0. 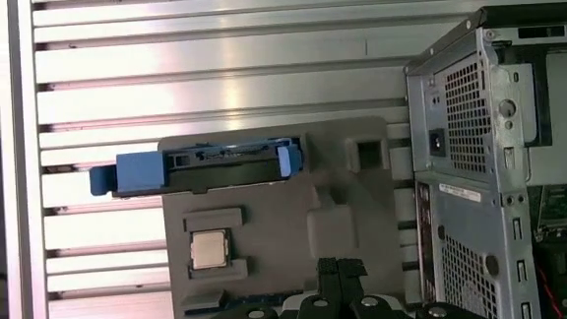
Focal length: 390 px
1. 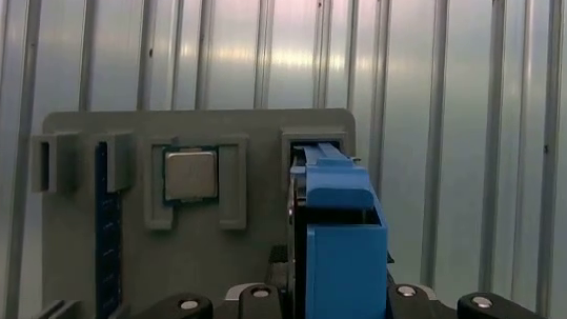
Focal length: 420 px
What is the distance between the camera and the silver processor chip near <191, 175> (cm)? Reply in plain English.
27 centimetres.
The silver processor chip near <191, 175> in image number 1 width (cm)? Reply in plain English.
roughly 3 centimetres
